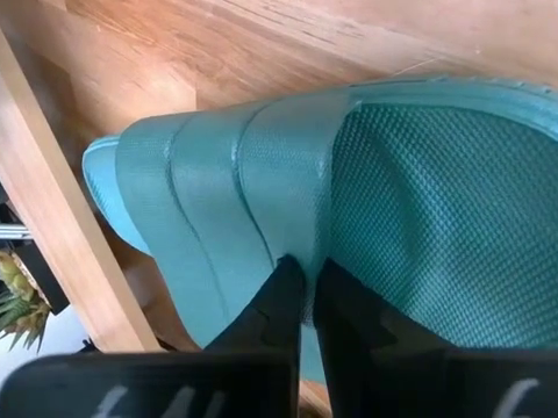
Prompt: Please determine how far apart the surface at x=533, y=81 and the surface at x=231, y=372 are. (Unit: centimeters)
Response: approx 10.3 cm

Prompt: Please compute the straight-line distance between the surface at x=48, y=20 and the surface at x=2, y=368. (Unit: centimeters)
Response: That's roughly 347.4 cm.

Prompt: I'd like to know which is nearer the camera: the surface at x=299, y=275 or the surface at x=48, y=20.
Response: I'd say the surface at x=299, y=275.

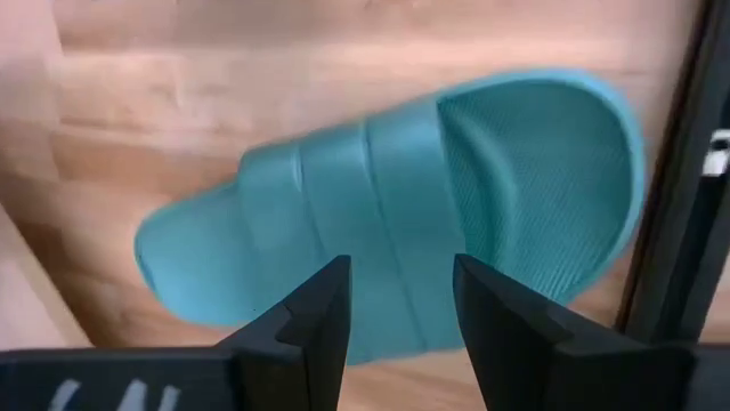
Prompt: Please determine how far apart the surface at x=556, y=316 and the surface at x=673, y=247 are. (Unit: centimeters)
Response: approx 9.9 cm

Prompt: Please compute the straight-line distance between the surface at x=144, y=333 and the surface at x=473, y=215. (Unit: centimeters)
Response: That's roughly 30.1 cm.

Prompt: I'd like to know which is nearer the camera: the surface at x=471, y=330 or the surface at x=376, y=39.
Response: I'd say the surface at x=471, y=330.

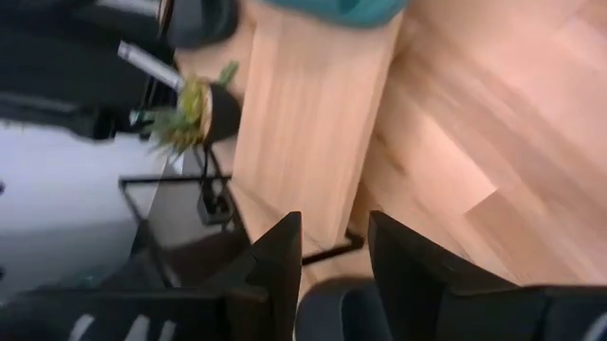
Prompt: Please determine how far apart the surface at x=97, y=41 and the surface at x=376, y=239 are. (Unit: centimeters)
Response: approx 74.6 cm

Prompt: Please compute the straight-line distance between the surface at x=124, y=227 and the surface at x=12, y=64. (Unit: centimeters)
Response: That's roughly 335.6 cm.

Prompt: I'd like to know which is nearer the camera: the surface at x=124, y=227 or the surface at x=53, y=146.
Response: I'd say the surface at x=53, y=146.

